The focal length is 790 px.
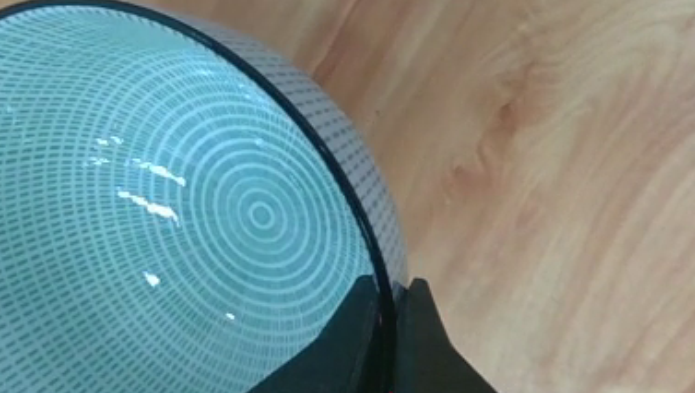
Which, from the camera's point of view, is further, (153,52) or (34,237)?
(34,237)

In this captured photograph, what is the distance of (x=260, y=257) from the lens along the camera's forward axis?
0.611 ft

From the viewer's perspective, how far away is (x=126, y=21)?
0.145m

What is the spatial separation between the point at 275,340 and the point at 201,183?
39 millimetres

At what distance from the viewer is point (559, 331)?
23.4 cm

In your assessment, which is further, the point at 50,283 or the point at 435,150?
the point at 435,150

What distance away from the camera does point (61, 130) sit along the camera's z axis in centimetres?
17.4

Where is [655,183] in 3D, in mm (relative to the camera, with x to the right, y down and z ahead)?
(88, -4, 217)

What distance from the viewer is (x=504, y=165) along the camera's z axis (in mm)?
230

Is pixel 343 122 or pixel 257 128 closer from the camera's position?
pixel 343 122

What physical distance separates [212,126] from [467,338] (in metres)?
0.112

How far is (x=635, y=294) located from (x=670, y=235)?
2.0 centimetres

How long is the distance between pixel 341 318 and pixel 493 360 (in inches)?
5.28

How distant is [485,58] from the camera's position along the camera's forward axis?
22.6cm

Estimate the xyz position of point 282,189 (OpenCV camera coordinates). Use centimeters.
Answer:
(-1.4, -0.2, 17.9)

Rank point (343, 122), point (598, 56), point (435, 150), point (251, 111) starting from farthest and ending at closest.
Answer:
point (435, 150)
point (598, 56)
point (251, 111)
point (343, 122)

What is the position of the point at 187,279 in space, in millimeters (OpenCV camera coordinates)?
(-37, 19, 191)

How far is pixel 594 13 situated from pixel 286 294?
114 mm

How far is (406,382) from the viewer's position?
3.67 inches

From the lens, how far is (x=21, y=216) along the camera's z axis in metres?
0.182

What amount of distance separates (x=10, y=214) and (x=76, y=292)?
23 mm

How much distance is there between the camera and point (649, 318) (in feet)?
0.738

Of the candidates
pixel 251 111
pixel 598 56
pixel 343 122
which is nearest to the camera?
pixel 343 122
